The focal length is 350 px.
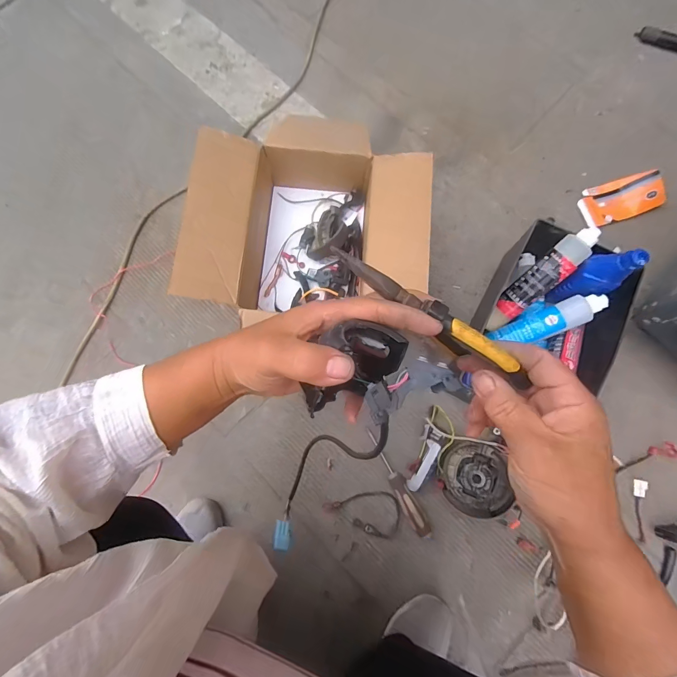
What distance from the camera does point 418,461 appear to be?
2.067 ft

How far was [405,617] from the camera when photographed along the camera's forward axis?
586 millimetres

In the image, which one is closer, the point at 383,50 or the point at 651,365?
the point at 651,365

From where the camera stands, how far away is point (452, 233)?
74.2 centimetres

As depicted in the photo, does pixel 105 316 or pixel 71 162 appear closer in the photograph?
pixel 105 316

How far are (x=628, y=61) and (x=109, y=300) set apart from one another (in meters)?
1.31

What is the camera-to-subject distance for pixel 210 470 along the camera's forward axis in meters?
0.65

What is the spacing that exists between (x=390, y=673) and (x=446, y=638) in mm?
145

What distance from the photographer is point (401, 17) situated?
88.4 cm

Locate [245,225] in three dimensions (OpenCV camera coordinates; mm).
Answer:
(-160, -194, 597)

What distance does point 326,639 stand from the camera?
1.900 feet

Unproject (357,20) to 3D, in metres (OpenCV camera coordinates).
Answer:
(0.049, -0.801, 0.874)

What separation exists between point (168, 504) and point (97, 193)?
65.9 cm

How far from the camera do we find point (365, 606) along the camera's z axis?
0.60 m

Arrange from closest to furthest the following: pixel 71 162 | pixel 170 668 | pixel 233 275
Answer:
pixel 170 668 < pixel 233 275 < pixel 71 162

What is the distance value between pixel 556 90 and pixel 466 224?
0.43m

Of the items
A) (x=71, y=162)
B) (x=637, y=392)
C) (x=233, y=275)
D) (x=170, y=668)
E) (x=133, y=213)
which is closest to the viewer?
(x=170, y=668)

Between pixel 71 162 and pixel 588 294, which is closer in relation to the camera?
pixel 588 294

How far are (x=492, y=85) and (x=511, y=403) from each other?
927mm

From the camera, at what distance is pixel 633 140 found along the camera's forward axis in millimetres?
771

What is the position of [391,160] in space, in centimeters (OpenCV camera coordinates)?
(9.5, -31.6, 61.8)

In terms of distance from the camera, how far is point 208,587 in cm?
25.4

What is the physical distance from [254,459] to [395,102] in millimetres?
851
